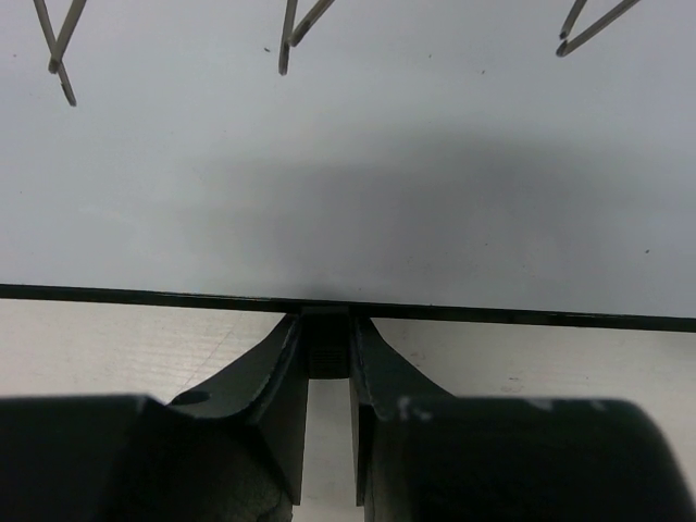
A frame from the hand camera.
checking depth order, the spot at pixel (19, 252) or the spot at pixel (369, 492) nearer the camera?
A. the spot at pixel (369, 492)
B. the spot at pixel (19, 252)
A. the spot at pixel (369, 492)
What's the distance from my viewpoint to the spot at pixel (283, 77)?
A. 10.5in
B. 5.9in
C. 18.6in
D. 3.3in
B. 5.9in
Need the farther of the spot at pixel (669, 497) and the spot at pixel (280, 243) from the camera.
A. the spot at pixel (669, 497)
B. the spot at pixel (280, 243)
B. the spot at pixel (280, 243)
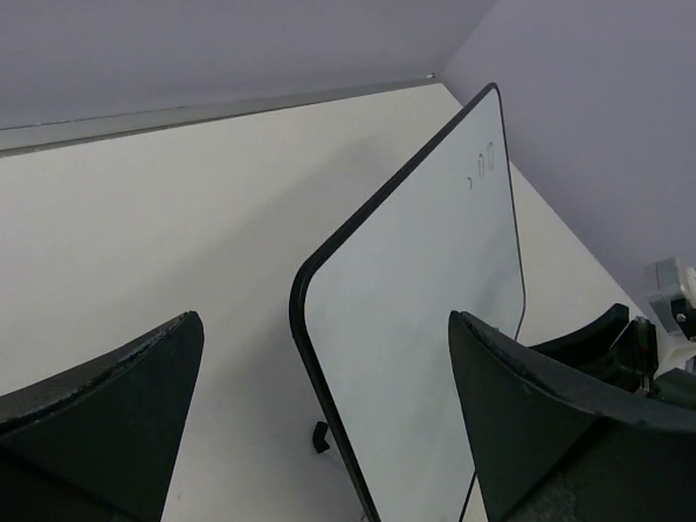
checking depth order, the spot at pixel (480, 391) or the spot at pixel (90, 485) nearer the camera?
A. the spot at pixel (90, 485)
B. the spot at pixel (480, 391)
A. the spot at pixel (90, 485)
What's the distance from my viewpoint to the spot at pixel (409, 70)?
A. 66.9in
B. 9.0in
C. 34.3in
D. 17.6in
C. 34.3in
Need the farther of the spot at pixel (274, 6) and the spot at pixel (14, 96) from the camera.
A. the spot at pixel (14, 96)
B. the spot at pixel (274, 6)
B. the spot at pixel (274, 6)
